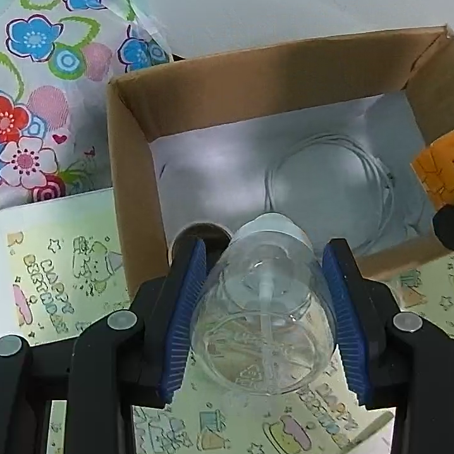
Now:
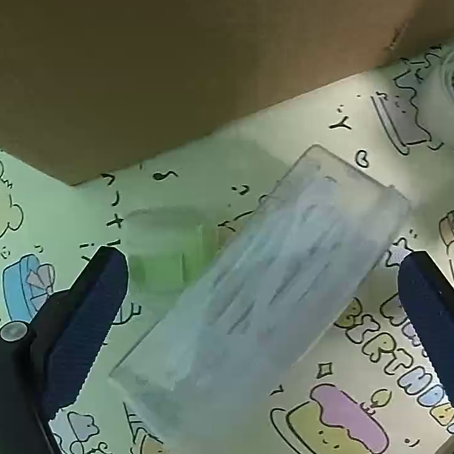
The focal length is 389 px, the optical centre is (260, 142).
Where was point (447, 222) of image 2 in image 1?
hidden
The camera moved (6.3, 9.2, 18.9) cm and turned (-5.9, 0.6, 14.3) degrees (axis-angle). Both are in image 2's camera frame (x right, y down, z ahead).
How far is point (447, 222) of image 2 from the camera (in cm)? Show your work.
Same point in image 1: hidden, so can't triangulate
Depth by eye ≈ 14.8 cm
